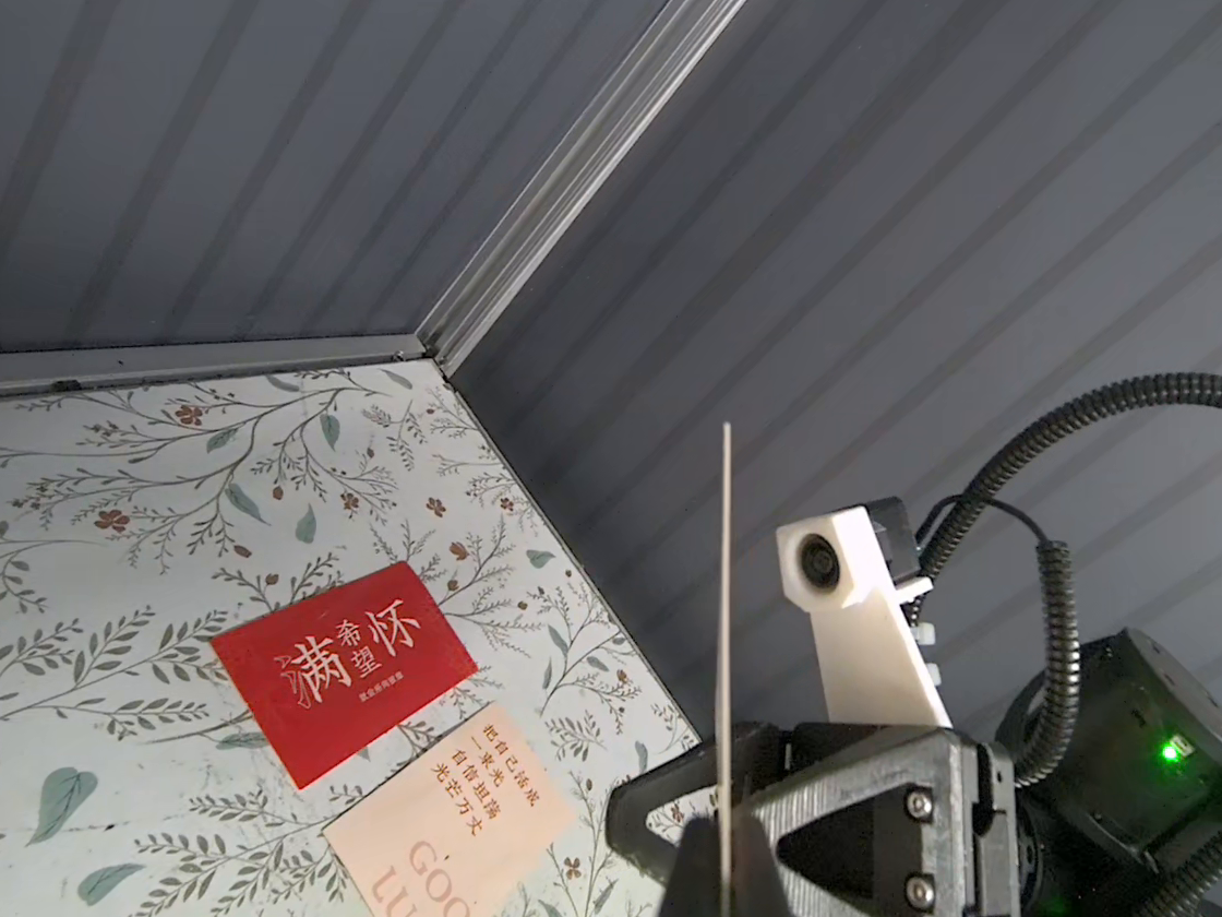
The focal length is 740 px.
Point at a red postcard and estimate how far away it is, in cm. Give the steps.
Position in the image: (343, 662)
Endpoints: (254, 717), (434, 602)
Size in pixels = sqrt((434 - 254)**2 + (717 - 602)**2) = 214 px
Physical size ~ 13.2 cm
Depth = focal length * physical size / size in pixels = 740 * 13.2 / 214 = 45.6 cm
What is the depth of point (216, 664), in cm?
40.3
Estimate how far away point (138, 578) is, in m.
0.401
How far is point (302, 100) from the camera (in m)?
0.441
